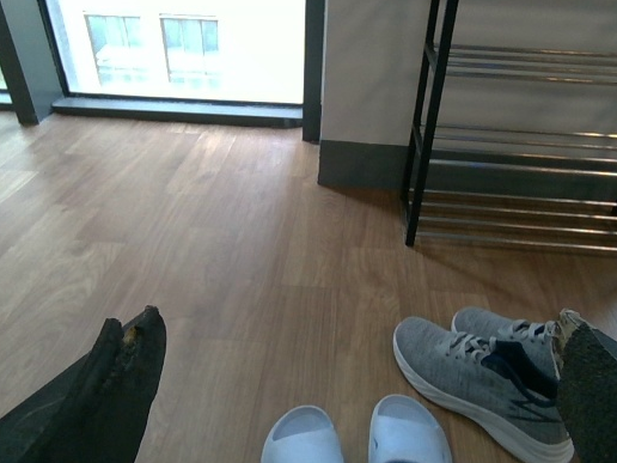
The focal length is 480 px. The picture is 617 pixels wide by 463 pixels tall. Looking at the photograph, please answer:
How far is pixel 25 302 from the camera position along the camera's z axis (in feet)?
2.66

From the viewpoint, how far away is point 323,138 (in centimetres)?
106.7

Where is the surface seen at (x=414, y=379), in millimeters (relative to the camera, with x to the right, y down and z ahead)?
(143, 200, 647)

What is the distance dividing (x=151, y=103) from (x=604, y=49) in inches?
50.43

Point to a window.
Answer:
[182,13]

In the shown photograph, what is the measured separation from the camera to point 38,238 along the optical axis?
963 millimetres

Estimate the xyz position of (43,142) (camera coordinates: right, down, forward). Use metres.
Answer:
(-0.760, -0.254, 1.363)

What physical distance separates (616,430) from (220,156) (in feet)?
4.14

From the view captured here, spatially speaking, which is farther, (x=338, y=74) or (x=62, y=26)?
(x=62, y=26)

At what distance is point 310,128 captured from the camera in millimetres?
1311

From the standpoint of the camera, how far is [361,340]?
0.73m

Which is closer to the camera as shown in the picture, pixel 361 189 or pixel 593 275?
pixel 593 275

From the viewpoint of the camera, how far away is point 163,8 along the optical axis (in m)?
1.53

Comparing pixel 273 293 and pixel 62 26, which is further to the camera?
pixel 62 26

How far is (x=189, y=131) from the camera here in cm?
143.0

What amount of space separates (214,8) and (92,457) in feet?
5.37

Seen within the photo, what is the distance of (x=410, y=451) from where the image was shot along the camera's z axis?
515 mm

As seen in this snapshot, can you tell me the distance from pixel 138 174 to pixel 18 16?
0.68 metres
